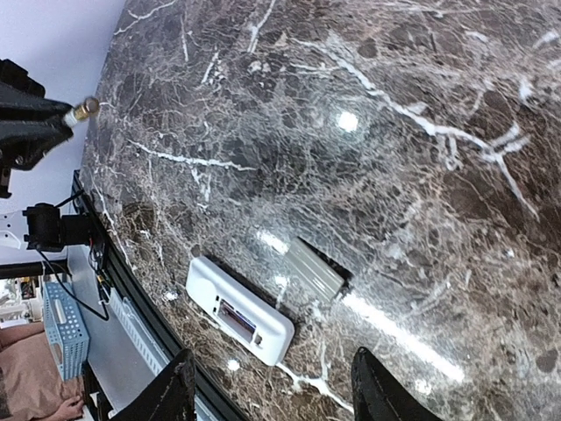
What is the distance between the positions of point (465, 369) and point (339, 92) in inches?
8.52

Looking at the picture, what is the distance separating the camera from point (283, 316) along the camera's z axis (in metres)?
0.240

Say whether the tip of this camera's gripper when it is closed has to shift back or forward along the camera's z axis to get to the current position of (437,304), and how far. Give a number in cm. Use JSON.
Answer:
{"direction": "forward", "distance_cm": 7.5}

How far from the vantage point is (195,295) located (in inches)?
11.46

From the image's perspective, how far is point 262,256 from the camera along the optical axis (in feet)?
0.852

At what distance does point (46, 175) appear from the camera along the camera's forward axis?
1.993ft

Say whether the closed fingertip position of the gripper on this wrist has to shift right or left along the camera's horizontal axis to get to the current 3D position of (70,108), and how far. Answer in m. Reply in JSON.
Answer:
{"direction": "left", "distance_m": 0.116}

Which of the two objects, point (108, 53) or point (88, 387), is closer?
point (108, 53)

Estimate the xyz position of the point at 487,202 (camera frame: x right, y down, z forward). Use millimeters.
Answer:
(129, -5, 148)

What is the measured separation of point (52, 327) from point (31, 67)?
0.806 metres

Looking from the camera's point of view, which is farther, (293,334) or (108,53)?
(108,53)

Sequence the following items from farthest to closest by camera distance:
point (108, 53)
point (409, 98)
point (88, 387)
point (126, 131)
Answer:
point (88, 387) → point (108, 53) → point (126, 131) → point (409, 98)

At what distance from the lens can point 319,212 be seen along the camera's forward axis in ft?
0.732

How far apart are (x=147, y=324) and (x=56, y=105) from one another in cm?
36.7

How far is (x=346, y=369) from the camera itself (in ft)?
0.686

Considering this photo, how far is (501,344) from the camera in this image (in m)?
0.138

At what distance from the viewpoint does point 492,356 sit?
14.2cm

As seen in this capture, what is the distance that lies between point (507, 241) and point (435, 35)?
14.1 cm

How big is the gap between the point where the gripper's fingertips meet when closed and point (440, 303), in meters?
0.131

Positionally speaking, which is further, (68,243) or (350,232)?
(68,243)

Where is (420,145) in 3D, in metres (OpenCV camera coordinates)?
(0.095, -0.042, 0.174)

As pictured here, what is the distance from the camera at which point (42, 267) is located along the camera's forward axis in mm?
672

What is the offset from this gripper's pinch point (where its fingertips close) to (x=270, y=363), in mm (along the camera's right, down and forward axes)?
(-2, 79, 142)

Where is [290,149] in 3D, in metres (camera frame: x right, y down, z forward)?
(0.015, -0.050, 0.238)

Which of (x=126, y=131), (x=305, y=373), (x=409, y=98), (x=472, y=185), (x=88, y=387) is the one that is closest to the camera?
(x=472, y=185)

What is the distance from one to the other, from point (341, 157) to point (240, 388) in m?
0.256

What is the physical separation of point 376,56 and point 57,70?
0.666 meters
